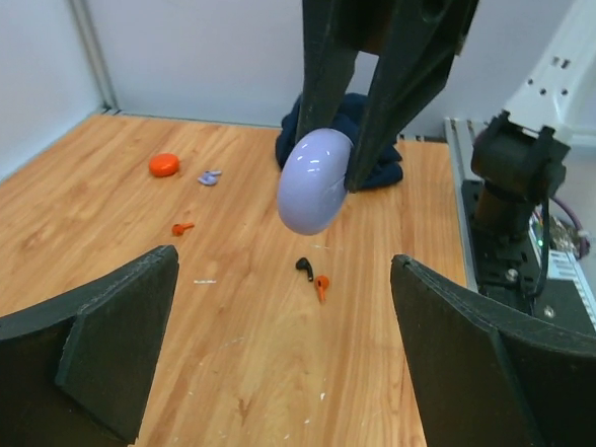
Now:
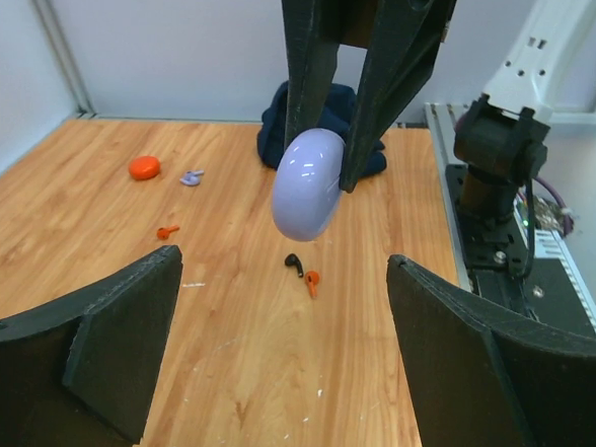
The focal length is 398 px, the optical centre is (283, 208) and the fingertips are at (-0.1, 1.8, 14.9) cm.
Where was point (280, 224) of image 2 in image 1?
[285, 218]
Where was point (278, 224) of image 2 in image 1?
[283, 218]
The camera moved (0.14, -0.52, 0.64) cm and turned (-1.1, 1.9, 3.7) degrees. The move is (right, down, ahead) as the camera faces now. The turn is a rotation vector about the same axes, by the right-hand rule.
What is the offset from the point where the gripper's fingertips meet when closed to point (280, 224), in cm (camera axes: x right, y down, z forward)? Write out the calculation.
In image 1: (285, 218)
Lens distortion: small
With the camera's turn undone = (285, 218) rotated by (1.1, -1.9, -3.7) degrees = (272, 211)
Disparity in y = 211 - 224 = -13 px
Pixels from centre = 211 - 208 = 3 px
Depth = (focal length * move down - pixels from centre * move ahead) / disparity = (398 * (-0.52) - 3 * 0.64) / (-13) = (-206.96 - 1.92) / (-13) = -208.88 / (-13) = 16.1 cm
Right of the camera = (x - centre x) * depth / focal length = (280 - 283) * 16.1 / 398 = -0.1 cm
Down from the camera = (y - centre y) * depth / focal length = (224 - 208) * 16.1 / 398 = 0.6 cm
From the fingertips = (right, down, depth) - fingertips = (-0.1, 0.6, 16.1) - (-0.1, 1.8, 14.9) = (0.0, -1.2, 1.2) cm
Between the fingers? no
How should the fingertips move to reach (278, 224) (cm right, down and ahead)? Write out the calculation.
In image 1: (283, 218)
Lens distortion: small
With the camera's turn undone = (283, 218) rotated by (1.1, -1.9, -3.7) degrees = (270, 211)
Disparity in y = 211 - 224 = -13 px
Pixels from centre = 211 - 208 = 3 px
Depth = (focal length * move down - pixels from centre * move ahead) / disparity = (398 * (-0.52) - 3 * 0.64) / (-13) = (-206.96 - 1.92) / (-13) = -208.88 / (-13) = 16.1 cm
Right of the camera = (x - centre x) * depth / focal length = (278 - 283) * 16.1 / 398 = -0.2 cm
Down from the camera = (y - centre y) * depth / focal length = (224 - 208) * 16.1 / 398 = 0.6 cm
From the fingertips = (right, down, depth) - fingertips = (-0.2, 0.6, 16.1) - (-0.1, 1.8, 14.9) = (-0.1, -1.2, 1.2) cm
Between the fingers? no
